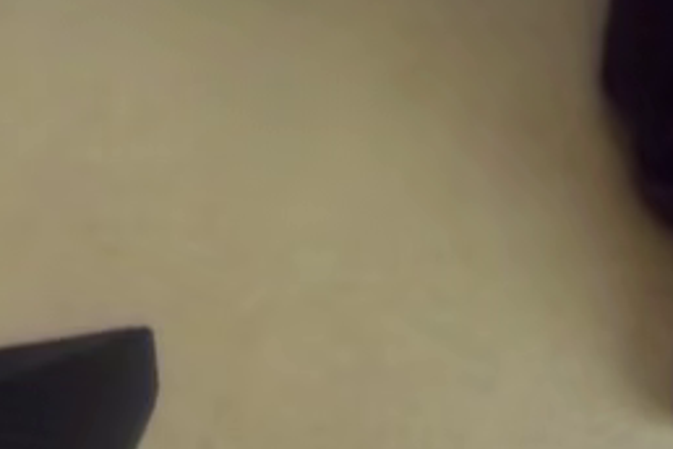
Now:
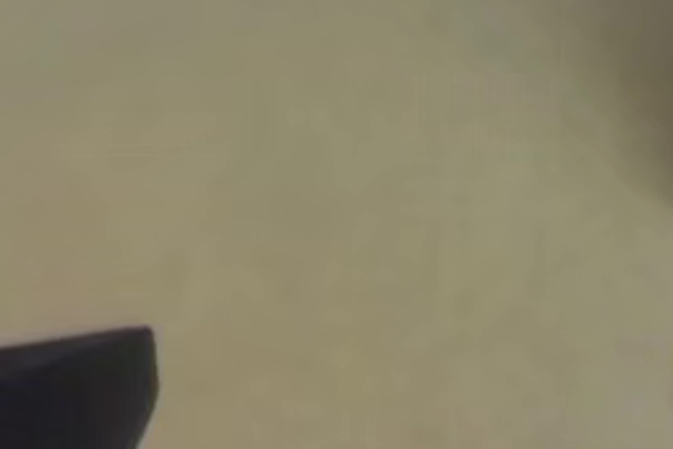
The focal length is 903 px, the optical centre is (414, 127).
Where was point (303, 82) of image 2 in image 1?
[152, 48]
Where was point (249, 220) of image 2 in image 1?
[85, 186]
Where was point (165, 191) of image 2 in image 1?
[13, 155]
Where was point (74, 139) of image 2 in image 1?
out of view
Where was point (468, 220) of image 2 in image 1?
[292, 194]
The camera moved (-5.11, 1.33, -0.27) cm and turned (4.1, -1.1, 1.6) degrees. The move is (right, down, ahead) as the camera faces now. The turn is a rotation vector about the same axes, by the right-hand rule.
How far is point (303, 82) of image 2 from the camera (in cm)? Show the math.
Match in image 1: (152, 48)
Lens distortion: too large to triangulate
Estimated depth: about 33.1 cm
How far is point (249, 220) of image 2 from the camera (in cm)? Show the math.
Match in image 1: (85, 186)
Lens distortion: too large to triangulate
Estimated depth: about 29.7 cm
